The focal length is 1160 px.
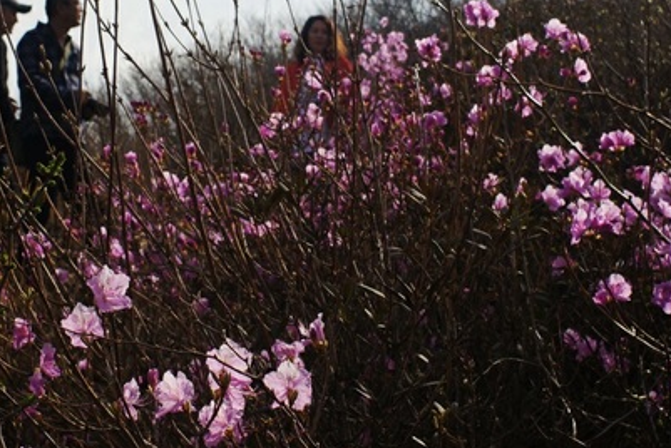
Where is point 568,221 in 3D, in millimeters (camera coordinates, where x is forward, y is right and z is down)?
(2701, 522, -7)

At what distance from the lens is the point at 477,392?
2.53m

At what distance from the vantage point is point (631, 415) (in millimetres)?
2591

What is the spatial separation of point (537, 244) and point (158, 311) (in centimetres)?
107

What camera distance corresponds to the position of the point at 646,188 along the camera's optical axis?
291 centimetres

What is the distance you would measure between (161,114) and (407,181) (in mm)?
1151

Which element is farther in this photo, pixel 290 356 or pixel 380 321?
pixel 380 321

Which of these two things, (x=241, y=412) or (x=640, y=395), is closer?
(x=241, y=412)

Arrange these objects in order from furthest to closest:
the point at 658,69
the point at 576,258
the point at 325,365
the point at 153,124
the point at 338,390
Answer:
the point at 658,69
the point at 153,124
the point at 576,258
the point at 338,390
the point at 325,365

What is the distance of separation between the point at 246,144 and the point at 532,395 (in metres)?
0.81

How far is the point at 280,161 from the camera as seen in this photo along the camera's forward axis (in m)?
3.02

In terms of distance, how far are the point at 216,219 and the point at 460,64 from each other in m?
1.00

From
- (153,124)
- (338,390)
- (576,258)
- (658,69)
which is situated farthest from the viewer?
(658,69)

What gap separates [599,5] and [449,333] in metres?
5.80

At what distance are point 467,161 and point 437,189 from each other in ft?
0.58

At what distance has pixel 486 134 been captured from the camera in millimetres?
2667

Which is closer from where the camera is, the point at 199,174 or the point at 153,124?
the point at 199,174

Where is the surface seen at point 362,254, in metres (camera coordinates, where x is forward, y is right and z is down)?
(2.60, 0.06, 0.07)

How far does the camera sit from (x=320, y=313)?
7.79ft

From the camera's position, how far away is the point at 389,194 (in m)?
2.97

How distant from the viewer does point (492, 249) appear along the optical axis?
7.95 feet

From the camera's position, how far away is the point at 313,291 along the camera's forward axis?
7.87 feet

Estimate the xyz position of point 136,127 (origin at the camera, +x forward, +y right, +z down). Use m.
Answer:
(2.60, -0.45, -0.22)
